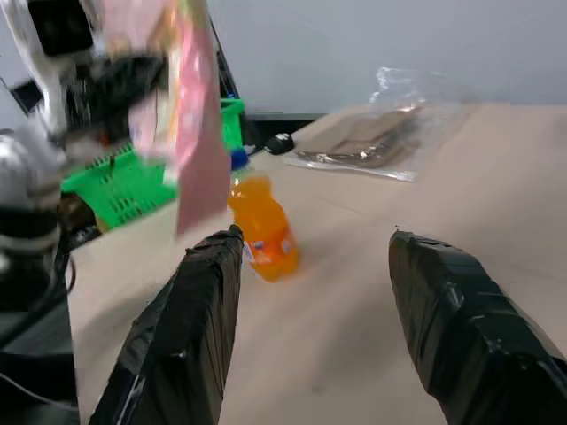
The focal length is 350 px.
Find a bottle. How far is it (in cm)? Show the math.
Position in the image: (264, 226)
Endpoints: (234, 150), (279, 277)
Span in the image = sqrt((279 - 234)**2 + (277 - 150)**2) = 135 px
Real span ~ 14.2 cm
Depth = focal length * real span / span in the image = 350 * 14.2 / 135 = 36.8 cm
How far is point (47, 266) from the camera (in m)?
0.36
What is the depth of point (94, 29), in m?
0.23
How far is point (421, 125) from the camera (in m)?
0.56
